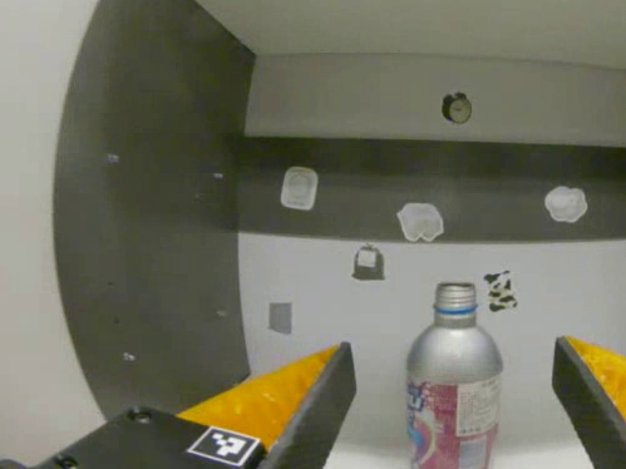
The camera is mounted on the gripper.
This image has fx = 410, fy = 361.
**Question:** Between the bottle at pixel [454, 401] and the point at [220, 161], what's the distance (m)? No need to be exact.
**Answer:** around 0.32 m

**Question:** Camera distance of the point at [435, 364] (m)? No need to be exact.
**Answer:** around 0.22 m

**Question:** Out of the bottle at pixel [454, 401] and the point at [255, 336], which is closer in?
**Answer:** the bottle at pixel [454, 401]

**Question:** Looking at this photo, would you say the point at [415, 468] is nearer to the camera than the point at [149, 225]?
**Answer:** yes

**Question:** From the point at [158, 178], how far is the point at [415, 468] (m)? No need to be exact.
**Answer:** around 0.30 m

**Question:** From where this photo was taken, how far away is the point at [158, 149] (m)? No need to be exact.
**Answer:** around 0.29 m

